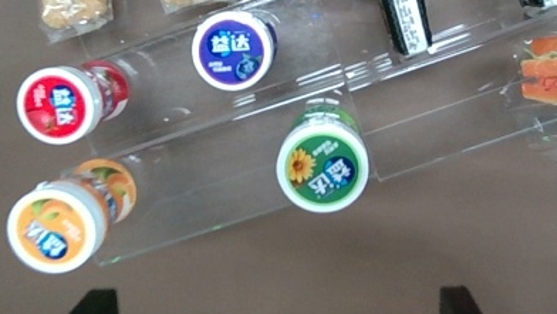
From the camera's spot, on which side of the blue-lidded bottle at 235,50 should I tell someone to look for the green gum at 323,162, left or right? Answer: right
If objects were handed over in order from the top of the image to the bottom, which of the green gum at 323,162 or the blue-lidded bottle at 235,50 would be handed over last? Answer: the green gum
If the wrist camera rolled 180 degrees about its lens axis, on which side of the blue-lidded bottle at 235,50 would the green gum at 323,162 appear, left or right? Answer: left
